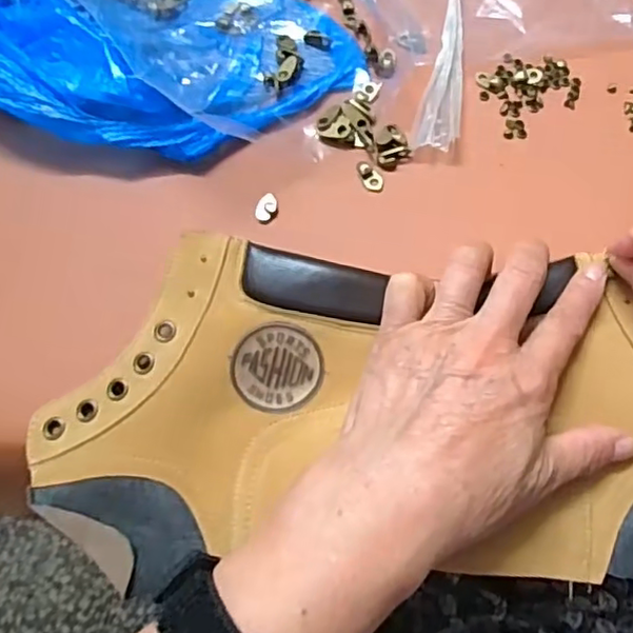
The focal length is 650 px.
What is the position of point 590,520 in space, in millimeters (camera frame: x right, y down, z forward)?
(120, 88, 277)

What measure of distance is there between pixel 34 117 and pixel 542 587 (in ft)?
1.274

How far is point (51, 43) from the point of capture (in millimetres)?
340

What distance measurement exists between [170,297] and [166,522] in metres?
0.096

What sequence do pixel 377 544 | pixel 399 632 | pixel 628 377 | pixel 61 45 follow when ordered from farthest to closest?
pixel 399 632, pixel 61 45, pixel 628 377, pixel 377 544

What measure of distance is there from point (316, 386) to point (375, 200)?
9.9 centimetres

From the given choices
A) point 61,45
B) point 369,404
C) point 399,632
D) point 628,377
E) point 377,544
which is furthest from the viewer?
point 399,632

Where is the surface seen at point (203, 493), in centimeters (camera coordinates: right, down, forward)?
(-4.4, 7.3, 29.8)

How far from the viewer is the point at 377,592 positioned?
0.218 m

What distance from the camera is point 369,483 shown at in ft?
0.748

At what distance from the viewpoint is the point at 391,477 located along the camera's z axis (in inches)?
8.95

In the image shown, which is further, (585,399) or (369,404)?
(585,399)

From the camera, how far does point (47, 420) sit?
316 millimetres

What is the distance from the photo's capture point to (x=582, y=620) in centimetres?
39.7

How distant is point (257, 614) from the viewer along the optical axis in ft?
0.707

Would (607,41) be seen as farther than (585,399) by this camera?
Yes

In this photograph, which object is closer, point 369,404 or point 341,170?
point 369,404

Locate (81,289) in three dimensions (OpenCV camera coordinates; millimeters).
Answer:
(-161, -23, 502)

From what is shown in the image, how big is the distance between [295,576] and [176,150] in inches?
8.60

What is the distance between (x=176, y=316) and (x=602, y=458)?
195mm

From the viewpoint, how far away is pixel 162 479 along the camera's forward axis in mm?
303

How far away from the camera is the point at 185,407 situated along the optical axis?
303 millimetres

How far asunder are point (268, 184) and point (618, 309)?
18.5 centimetres
